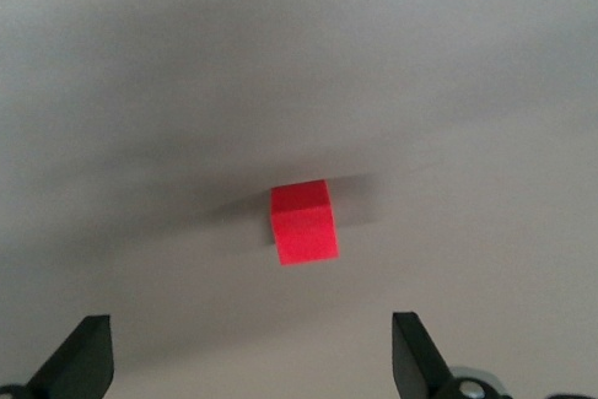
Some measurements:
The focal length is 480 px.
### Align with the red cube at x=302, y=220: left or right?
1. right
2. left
1

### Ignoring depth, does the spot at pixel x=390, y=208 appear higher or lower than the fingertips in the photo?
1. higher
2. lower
1

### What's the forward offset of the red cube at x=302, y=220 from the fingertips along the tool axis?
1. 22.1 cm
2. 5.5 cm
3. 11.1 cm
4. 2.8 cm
3

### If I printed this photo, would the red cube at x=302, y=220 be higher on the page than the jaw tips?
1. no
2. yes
2

